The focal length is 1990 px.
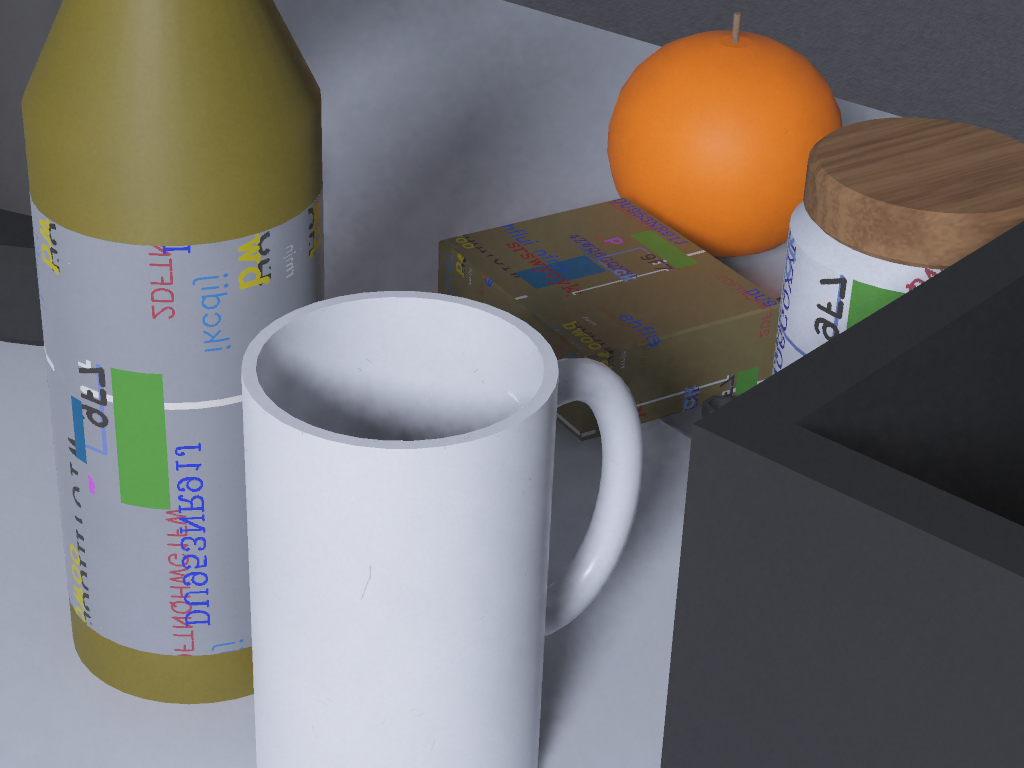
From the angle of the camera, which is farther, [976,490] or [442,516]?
[976,490]

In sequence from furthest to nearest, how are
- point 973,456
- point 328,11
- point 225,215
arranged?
point 328,11, point 973,456, point 225,215

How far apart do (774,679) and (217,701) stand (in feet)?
0.527

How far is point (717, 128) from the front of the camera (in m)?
0.662

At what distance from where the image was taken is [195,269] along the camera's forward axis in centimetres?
43.0

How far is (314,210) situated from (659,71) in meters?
0.258

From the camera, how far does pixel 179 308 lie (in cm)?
43.4

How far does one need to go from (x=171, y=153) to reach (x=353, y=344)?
6.2cm

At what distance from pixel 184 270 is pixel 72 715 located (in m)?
0.124

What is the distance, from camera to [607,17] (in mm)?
3593

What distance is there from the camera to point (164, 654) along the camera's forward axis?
0.482m

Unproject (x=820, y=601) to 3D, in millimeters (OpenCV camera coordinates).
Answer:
(58, 41, 374)

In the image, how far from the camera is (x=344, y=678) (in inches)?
16.56

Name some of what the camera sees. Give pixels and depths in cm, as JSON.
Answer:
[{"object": "mug", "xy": [415, 530], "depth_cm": 40.0}]

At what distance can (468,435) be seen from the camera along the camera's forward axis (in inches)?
15.55

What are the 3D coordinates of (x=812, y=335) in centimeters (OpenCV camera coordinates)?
(7.6, -1.2, 50.2)

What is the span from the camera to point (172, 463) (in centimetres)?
45.4

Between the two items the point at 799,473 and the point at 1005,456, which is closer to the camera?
the point at 799,473
